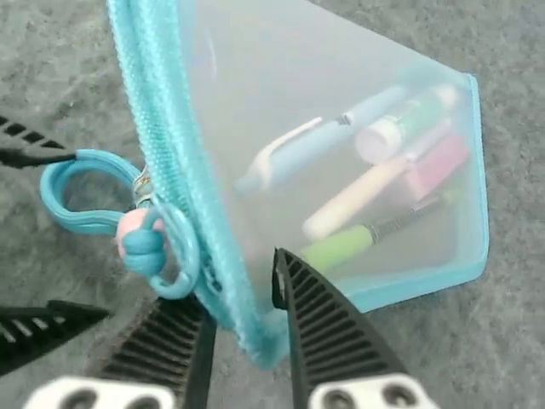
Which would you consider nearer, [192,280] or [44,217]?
[192,280]

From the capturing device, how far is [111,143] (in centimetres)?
20.3

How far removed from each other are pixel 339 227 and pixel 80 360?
14.4 centimetres

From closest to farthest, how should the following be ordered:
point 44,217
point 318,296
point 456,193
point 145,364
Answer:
point 145,364 → point 318,296 → point 44,217 → point 456,193

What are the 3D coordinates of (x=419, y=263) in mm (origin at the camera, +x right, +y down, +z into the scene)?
(81, 35, 226)

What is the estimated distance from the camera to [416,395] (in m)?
0.075

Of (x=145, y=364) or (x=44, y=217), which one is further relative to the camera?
(x=44, y=217)

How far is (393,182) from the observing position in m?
0.230

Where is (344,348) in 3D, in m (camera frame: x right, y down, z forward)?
(0.015, 0.033, 0.088)

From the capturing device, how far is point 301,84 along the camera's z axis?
228 mm

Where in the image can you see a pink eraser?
(438,166)

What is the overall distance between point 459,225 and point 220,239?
18.1 centimetres

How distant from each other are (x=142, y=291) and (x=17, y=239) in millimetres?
65

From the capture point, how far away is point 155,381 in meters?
0.079

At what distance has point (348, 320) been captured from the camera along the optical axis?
0.318ft

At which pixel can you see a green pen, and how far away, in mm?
(341, 247), 208 mm

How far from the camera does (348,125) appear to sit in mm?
229

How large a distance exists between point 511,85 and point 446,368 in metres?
0.192

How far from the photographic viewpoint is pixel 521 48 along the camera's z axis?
274mm
